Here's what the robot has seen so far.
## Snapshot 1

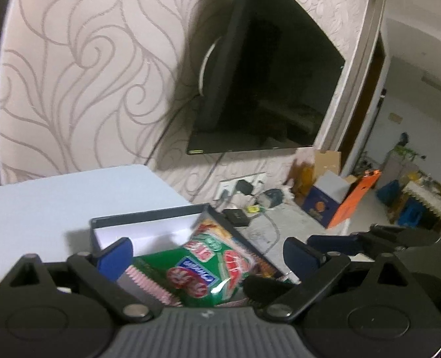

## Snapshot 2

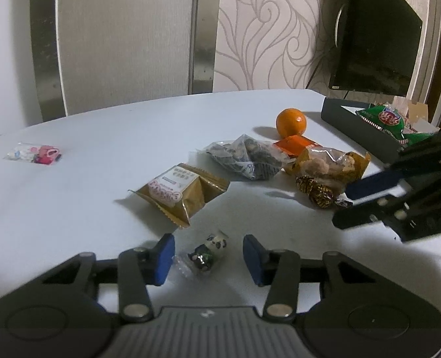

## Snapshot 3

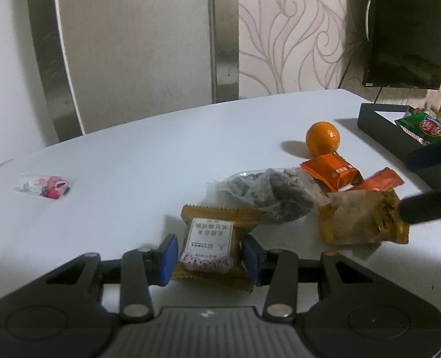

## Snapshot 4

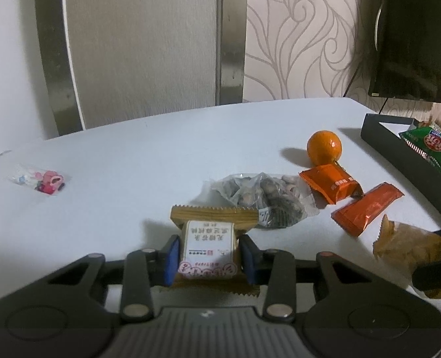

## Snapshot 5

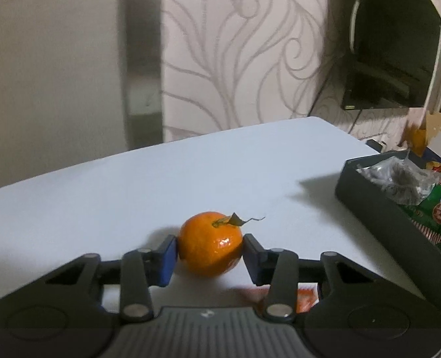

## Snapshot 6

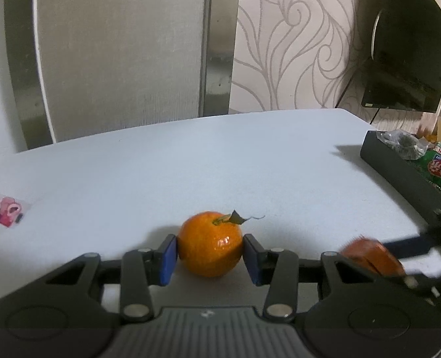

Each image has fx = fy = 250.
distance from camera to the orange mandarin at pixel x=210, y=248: 13 centimetres
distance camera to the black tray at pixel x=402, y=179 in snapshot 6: 26 centimetres
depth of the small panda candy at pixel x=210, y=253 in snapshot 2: 16 centimetres
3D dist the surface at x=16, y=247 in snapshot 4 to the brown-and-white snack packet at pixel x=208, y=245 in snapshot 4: 18 centimetres
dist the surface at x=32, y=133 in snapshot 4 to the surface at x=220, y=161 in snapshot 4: 44 centimetres
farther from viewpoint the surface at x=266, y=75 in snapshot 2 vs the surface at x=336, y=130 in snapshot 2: The surface at x=266, y=75 in snapshot 2
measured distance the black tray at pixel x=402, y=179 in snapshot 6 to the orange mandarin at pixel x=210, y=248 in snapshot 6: 28 centimetres
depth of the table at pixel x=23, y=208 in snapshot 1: 26 centimetres
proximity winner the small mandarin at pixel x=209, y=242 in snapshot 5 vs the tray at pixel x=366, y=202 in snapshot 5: The small mandarin
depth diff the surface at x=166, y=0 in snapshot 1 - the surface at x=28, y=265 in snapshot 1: 36 centimetres
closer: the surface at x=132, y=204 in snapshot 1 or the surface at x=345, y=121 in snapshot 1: The surface at x=132, y=204 in snapshot 1
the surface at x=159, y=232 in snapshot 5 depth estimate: 19 centimetres
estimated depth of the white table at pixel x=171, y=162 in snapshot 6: 27 centimetres
